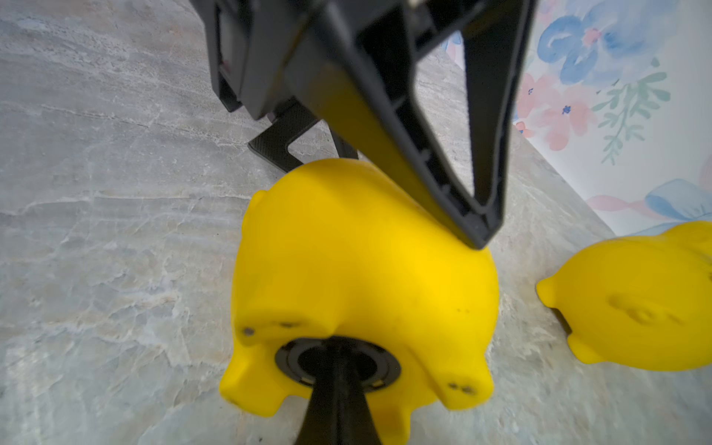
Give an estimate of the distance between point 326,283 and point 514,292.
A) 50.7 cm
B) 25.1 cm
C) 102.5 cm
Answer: B
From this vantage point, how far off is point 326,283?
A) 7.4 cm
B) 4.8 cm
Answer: A
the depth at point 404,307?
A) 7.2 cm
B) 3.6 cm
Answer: A
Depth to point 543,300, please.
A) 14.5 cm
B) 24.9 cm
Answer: B
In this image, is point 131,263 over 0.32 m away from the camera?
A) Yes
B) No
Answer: B
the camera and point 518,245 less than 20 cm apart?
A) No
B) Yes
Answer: A
